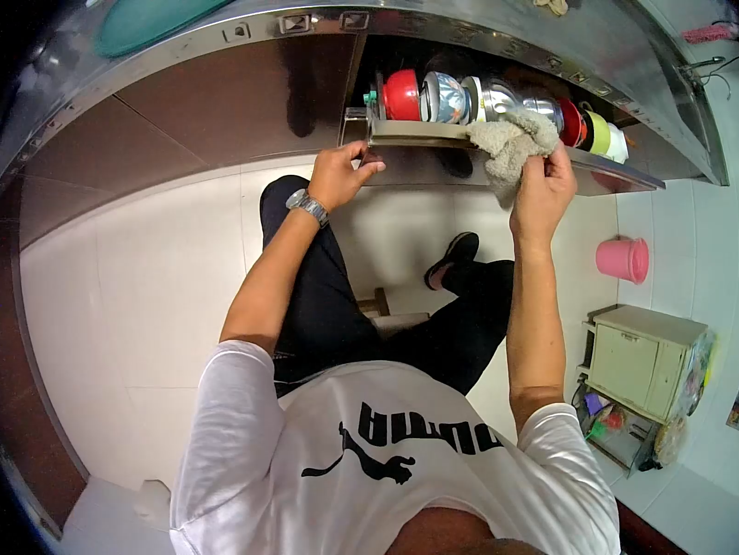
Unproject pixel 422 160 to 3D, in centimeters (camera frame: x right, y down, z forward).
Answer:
(20.3, -46.9, 105.8)

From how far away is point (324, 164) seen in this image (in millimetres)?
381

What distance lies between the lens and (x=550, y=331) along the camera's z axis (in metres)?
0.307

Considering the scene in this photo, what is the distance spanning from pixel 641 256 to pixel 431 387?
1535 millimetres

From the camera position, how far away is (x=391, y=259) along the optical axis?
1.041 meters

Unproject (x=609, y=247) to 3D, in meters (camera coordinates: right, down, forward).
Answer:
(1.288, -0.181, 1.123)

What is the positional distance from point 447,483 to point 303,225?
0.362 metres

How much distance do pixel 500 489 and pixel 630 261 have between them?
1491mm

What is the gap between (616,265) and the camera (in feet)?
3.598

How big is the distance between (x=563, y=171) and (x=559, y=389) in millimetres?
298

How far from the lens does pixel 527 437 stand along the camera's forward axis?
0.886 ft

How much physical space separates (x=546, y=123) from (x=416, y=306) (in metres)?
0.800

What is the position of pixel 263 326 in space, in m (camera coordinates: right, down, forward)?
(-0.137, 0.061, 0.344)

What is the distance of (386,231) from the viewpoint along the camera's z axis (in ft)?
3.395

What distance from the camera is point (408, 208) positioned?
1.038 metres

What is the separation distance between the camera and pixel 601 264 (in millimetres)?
1186

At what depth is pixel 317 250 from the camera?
1.529 feet

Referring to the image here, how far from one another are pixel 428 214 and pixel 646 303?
1473 mm
